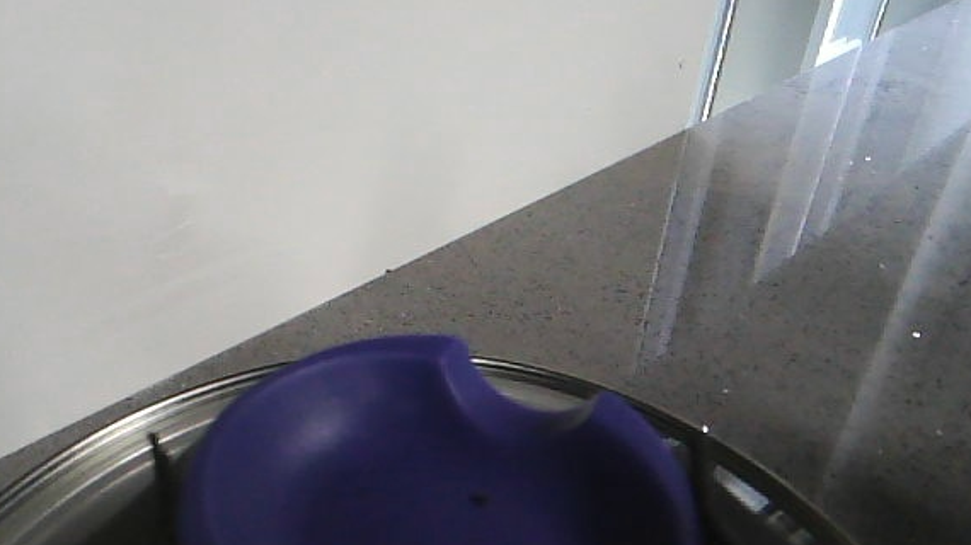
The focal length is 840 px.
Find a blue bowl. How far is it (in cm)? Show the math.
Position in the image: (404, 535)
Edge pixels: (179, 520), (697, 520)
Size in the image = 697 − 179 = 518 px
Physical size ≈ 5.7 cm
Depth = focal length × physical size ÷ size in the image = 840 × 5.7 ÷ 518 = 9.2 cm
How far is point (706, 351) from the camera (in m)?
0.464
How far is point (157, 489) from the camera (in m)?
0.091
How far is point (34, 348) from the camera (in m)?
0.364
